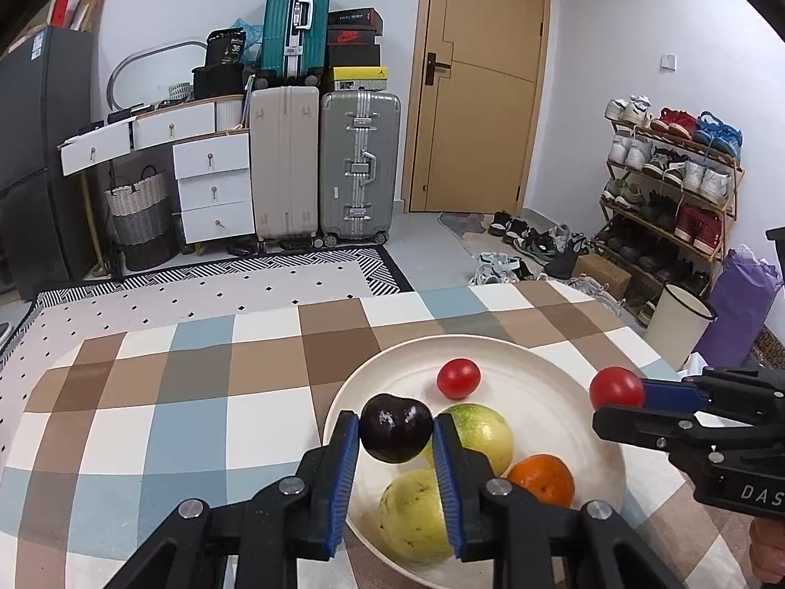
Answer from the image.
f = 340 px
If a torch held at the camera lights two identical objects, which ends up lit more strongly, the small tomato seen at [458, 379] or the yellow-green guava?
The yellow-green guava
Which of the dark plum or the small tomato seen at [458, 379] could a straight wire from the camera reach only using the longer length?
The small tomato
